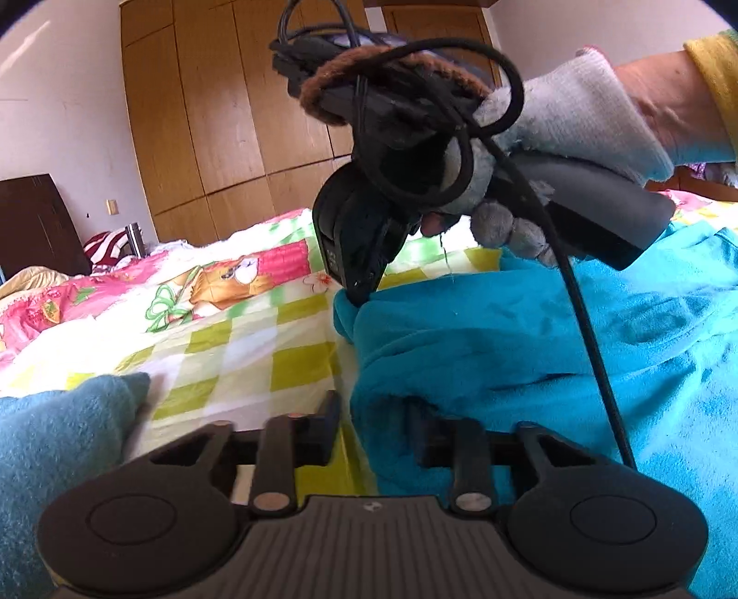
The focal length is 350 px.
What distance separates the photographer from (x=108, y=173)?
1.409m

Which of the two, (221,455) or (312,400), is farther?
(312,400)

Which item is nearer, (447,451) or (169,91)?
(447,451)

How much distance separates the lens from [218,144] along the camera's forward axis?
1799mm

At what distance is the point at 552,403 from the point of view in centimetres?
14.7

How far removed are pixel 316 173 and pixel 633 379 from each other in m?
2.114

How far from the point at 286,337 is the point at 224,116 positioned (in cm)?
208.7

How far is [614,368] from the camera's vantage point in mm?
160

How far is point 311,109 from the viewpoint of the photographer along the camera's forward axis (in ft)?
0.399

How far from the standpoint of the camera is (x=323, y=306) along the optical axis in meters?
0.361

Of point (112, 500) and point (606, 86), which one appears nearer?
point (112, 500)

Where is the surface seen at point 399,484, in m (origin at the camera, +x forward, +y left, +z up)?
(0.139, -0.012, -0.072)

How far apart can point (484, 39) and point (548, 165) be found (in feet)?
10.694

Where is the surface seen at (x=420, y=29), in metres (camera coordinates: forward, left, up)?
(2.059, -0.408, 2.411)

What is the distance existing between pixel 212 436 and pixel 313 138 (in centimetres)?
215.8

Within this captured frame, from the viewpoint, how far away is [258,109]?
174.9cm

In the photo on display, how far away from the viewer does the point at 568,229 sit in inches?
5.32

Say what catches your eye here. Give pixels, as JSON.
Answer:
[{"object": "turquoise fleece garment", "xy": [508, 350]}]
